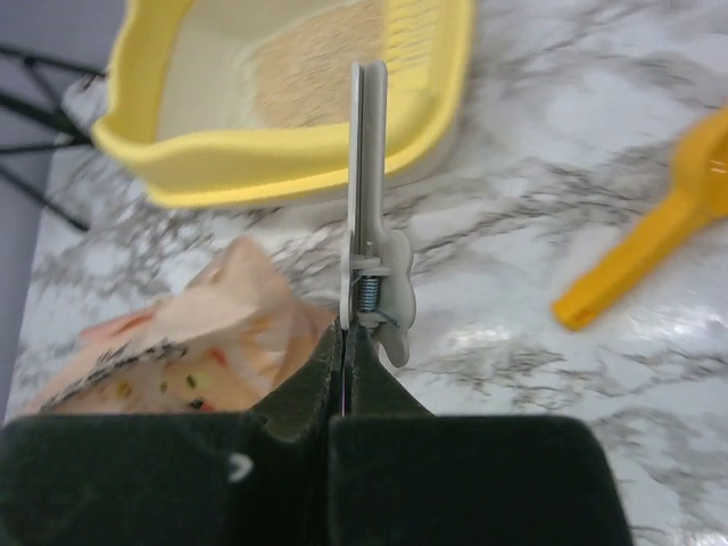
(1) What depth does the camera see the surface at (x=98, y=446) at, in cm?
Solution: 3.2 cm.
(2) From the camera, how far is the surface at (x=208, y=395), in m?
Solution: 0.351 m.
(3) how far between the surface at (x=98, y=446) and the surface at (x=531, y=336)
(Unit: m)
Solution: 0.345 m.
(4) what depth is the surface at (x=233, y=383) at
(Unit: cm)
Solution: 34.0 cm.
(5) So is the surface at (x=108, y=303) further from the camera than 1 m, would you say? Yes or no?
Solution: No.
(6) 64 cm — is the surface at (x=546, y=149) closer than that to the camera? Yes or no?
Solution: Yes.
